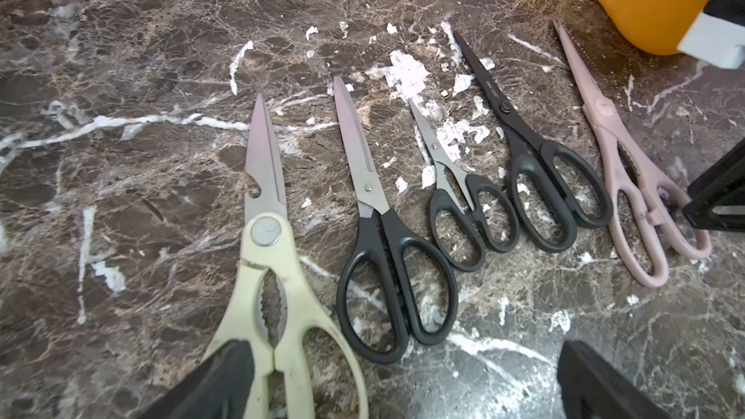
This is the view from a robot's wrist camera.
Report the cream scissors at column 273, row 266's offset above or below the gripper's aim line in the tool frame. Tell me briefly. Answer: It's 3.0 centimetres down.
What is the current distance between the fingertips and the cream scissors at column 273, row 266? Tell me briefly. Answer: My estimate: 10.1 centimetres.
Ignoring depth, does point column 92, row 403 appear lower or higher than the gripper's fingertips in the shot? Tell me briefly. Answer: In the shot, point column 92, row 403 appears lower than the gripper's fingertips.
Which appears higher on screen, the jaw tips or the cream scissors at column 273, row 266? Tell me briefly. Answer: In the picture, the cream scissors at column 273, row 266 appears higher than the jaw tips.
